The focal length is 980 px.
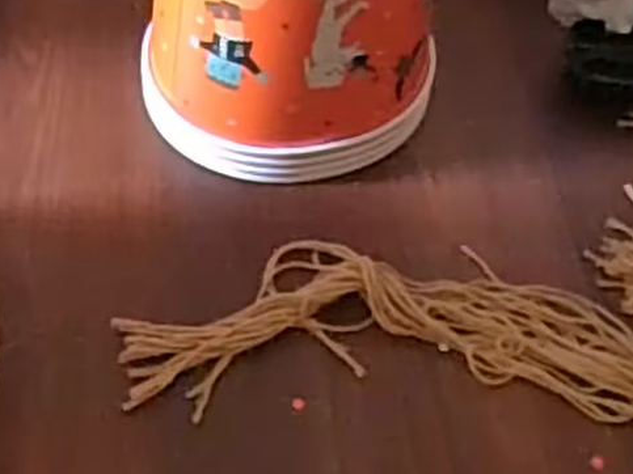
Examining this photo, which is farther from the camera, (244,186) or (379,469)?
(244,186)

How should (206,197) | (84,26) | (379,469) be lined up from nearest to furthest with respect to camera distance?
(379,469) < (206,197) < (84,26)

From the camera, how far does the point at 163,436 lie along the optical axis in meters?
0.45

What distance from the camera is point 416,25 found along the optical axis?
503mm

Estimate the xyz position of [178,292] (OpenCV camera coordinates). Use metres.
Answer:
(-0.070, 0.028, 0.495)

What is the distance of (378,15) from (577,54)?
0.18 meters

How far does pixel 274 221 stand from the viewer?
1.727ft

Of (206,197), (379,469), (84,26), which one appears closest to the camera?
(379,469)

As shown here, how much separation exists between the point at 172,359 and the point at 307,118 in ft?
0.46

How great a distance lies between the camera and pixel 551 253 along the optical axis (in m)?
0.53

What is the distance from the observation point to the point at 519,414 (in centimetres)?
46.9

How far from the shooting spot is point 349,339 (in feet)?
1.59

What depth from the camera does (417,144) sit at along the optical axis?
22.26 inches

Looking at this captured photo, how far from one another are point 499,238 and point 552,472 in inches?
5.12

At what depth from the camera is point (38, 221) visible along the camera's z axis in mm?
512

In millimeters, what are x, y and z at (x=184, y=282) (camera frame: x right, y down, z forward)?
(-68, 23, 499)

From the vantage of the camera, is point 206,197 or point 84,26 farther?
point 84,26

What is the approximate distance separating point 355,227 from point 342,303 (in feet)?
0.18

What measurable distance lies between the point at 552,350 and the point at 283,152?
6.63 inches

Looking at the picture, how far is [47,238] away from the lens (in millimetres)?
507

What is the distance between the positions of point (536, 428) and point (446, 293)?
0.08 metres

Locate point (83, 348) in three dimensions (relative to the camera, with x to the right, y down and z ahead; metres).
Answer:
(-0.112, 0.053, 0.472)

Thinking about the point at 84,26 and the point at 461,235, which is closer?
the point at 461,235
